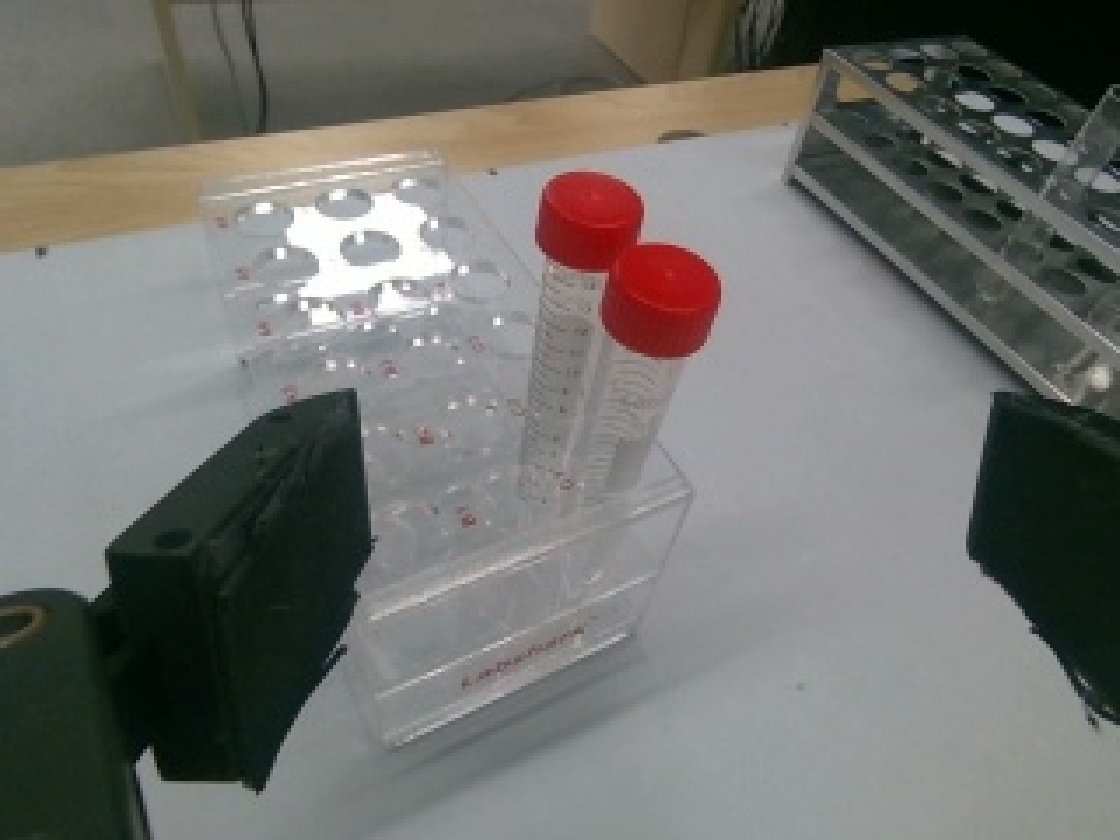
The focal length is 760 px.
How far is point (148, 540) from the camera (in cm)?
6.3
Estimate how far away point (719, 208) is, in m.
0.394
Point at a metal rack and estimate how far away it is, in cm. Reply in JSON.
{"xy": [932, 138], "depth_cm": 33.5}
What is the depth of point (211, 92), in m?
1.621
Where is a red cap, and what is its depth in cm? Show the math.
Position in the image: (589, 225)
Opposite edges: (539, 208), (638, 233)
Size in pixels = √((638 − 539)² + (233 − 208)²) = 102 px
Physical size ≈ 2.0 cm
Depth = focal length × physical size ÷ size in pixels = 760 × 2.0 ÷ 102 = 14.9 cm
